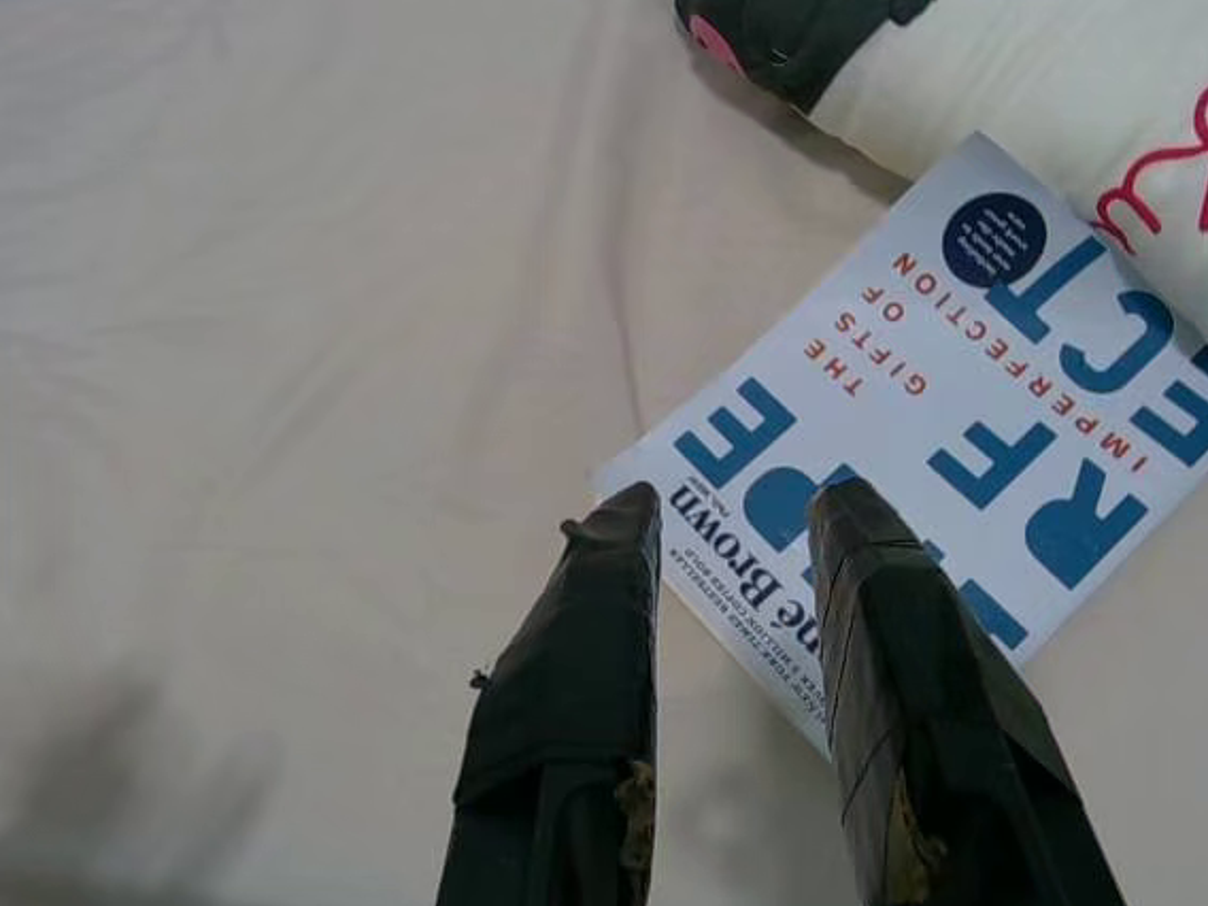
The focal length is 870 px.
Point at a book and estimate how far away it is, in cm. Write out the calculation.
Position in the image: (983, 364)
Edge pixels: (799, 307), (1074, 609)
Apparent size = sqrt((1074 - 799)^2 + (609 - 307)^2) = 408 px
Real size ≈ 14.0 cm
Distance = focal length * real size / apparent size = 870 * 14.0 / 408 = 29.9 cm
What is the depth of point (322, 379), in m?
0.403
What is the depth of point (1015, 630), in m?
0.281
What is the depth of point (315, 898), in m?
0.297
